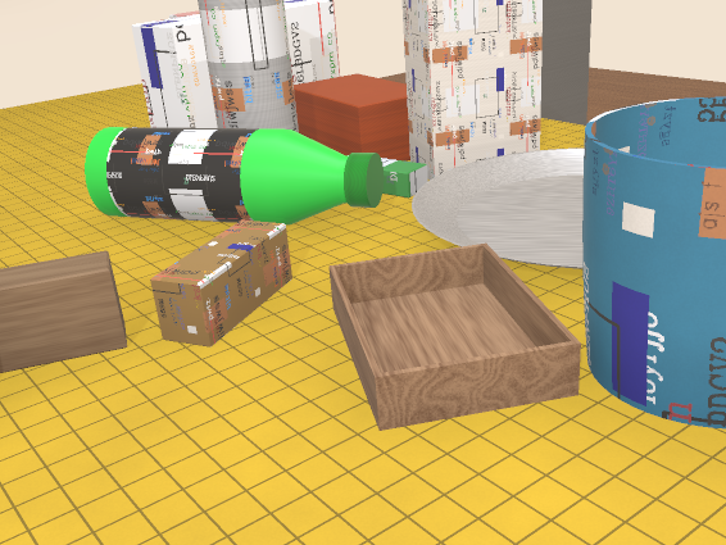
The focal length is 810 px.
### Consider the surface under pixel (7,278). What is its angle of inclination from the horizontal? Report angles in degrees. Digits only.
0

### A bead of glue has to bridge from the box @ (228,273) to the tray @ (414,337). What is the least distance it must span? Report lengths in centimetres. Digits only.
3

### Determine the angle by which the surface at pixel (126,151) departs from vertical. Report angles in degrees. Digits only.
44

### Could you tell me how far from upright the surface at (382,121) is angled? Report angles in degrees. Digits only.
0

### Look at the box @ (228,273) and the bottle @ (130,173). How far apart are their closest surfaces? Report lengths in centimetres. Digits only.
5

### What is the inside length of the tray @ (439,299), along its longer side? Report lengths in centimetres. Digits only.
10

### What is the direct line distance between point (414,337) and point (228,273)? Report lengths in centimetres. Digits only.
8

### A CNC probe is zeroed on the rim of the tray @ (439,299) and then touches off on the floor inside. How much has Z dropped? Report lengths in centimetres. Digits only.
2

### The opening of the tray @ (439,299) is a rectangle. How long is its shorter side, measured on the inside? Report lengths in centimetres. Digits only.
7

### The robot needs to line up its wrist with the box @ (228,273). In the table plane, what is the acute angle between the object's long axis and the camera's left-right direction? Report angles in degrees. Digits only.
66

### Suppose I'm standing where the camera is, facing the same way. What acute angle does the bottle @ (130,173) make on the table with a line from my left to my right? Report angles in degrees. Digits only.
19

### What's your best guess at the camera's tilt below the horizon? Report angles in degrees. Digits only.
23

